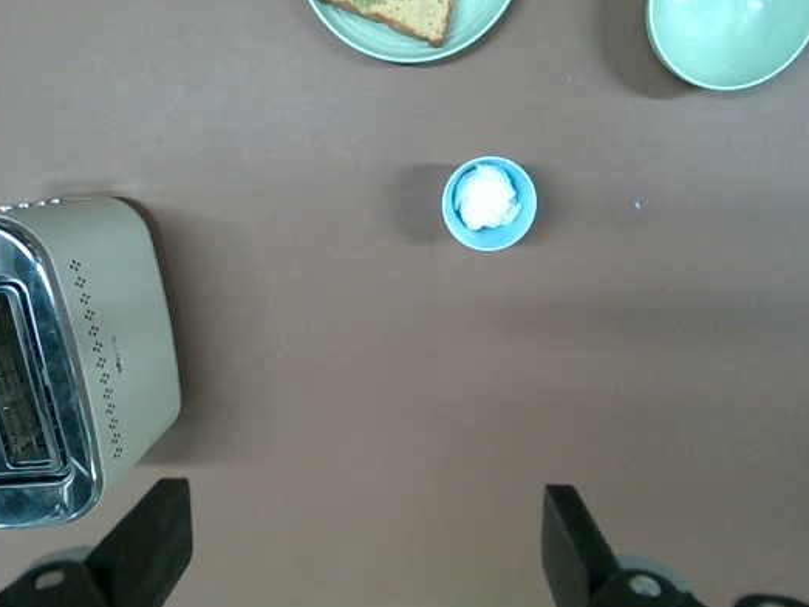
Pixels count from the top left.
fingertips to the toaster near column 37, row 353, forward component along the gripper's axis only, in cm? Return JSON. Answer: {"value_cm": 28}
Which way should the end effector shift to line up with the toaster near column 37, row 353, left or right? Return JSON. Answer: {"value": "left"}
